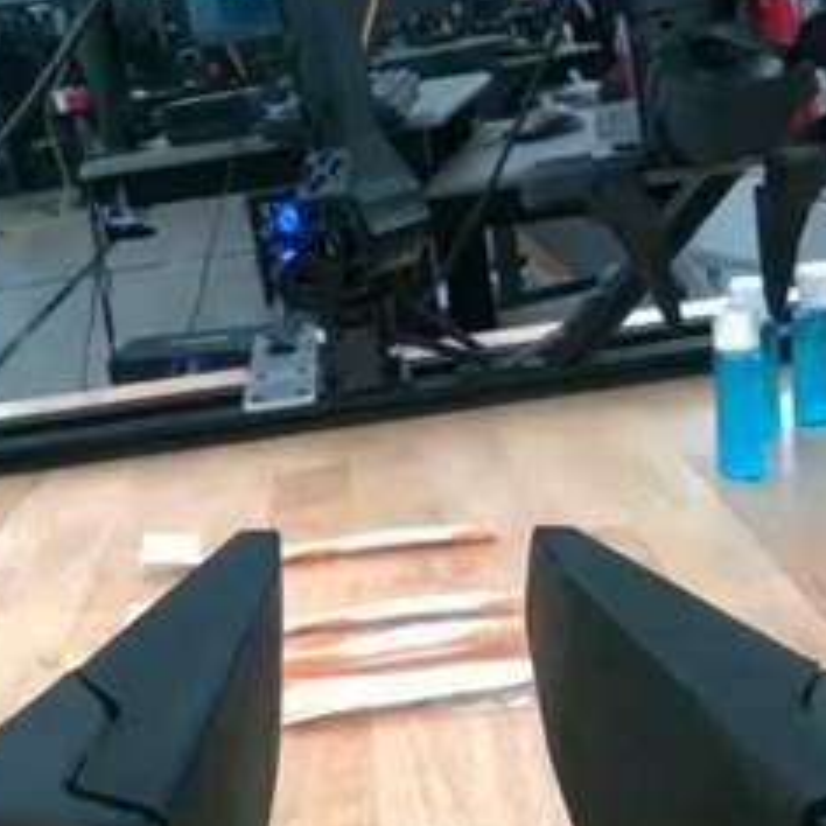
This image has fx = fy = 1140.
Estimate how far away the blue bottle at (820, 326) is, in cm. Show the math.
Actual size: about 9.2 cm
Endpoints: (820, 264), (820, 425)
Size in the image = 425 - 264 = 161 px
Depth = focal length * actual size / size in the image = 1140 * 9.2 / 161 = 65.1 cm
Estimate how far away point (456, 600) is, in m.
0.514
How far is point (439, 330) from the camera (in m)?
0.839
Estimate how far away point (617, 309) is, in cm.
75.1
